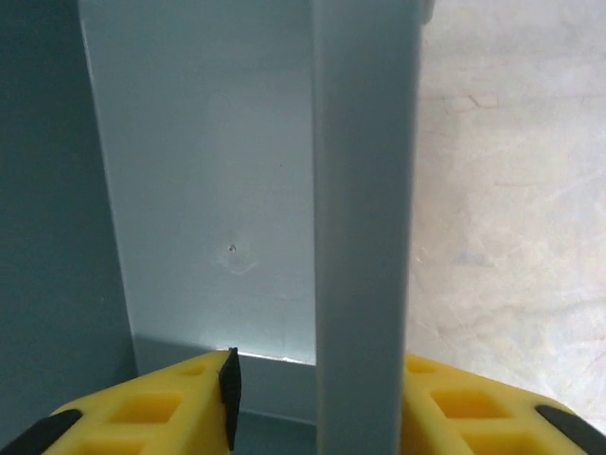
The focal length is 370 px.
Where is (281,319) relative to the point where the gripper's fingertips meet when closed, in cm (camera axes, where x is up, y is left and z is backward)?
(-0.8, 1.0, -8.3)

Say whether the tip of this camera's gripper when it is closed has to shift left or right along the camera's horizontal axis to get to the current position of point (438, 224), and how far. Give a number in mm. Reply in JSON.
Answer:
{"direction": "right", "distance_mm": 54}

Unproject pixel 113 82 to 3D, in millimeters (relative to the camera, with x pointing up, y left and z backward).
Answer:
(67, 85, -169)

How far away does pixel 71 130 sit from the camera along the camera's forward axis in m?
0.164

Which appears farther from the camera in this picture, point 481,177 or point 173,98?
point 173,98

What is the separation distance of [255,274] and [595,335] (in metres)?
0.139

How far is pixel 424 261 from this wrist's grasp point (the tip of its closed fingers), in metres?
0.081

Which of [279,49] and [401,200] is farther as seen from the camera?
[279,49]

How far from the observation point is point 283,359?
0.597ft

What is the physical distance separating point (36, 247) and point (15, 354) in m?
0.042

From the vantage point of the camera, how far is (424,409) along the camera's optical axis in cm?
6.2

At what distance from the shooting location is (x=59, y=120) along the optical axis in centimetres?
15.9

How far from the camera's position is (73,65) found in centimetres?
16.4

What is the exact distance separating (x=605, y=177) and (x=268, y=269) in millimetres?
133

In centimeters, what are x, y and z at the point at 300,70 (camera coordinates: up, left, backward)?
(6.1, -0.1, -14.4)

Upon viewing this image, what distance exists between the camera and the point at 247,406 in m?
0.196

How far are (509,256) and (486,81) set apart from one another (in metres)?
0.065

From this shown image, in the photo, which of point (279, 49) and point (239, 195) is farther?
point (239, 195)

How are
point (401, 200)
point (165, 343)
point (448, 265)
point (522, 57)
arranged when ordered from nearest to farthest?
1. point (401, 200)
2. point (522, 57)
3. point (448, 265)
4. point (165, 343)

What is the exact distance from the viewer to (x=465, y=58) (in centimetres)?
12.9

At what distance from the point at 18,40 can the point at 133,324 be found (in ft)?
0.456

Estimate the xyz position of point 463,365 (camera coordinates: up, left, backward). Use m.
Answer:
(-0.059, -0.071, -0.160)

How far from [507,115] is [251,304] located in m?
0.132

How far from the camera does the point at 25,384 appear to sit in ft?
0.487

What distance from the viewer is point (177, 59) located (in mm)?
156

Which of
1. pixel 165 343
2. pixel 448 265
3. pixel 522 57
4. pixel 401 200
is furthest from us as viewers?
pixel 165 343

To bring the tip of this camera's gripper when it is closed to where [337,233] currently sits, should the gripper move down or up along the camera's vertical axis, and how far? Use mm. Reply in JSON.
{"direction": "up", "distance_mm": 34}
